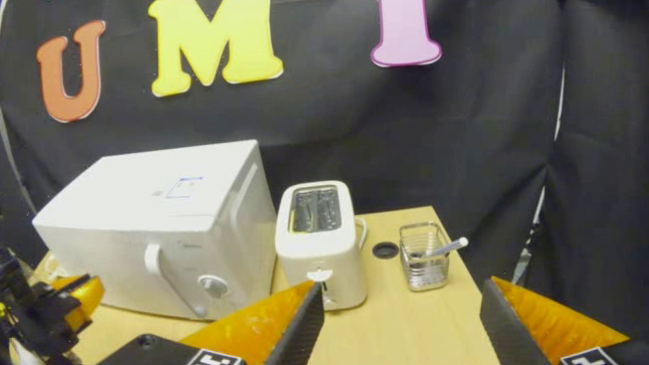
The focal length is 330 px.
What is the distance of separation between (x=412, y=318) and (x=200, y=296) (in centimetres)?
33.1

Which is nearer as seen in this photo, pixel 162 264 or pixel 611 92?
pixel 162 264

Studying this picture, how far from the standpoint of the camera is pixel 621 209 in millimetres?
488

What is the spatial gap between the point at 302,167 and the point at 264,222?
25.4 cm

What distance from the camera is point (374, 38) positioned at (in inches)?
26.16

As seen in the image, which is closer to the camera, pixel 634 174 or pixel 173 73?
pixel 634 174

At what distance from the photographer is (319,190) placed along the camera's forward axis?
1.967 ft

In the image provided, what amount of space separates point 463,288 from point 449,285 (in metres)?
0.03

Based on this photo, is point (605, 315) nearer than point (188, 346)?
No

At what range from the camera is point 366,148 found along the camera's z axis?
2.605 ft

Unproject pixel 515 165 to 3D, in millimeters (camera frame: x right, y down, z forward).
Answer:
(530, -49, 779)

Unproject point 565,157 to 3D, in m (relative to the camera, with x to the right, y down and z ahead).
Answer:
(0.645, -0.069, 0.681)

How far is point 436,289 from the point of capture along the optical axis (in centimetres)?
51.0

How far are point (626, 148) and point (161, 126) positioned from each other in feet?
3.69

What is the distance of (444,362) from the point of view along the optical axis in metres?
0.37

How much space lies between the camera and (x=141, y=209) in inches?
16.46

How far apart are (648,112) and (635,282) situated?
453 millimetres

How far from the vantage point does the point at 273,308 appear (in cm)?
12.5

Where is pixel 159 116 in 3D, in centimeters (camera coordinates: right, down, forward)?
(-44.4, -18.3, 74.9)

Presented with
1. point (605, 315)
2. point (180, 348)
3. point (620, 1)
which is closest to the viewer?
point (180, 348)

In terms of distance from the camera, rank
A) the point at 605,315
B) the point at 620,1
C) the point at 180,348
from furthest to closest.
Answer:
the point at 605,315 → the point at 620,1 → the point at 180,348

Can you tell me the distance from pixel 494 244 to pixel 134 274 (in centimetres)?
99.6

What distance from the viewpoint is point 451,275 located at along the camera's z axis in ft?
1.75
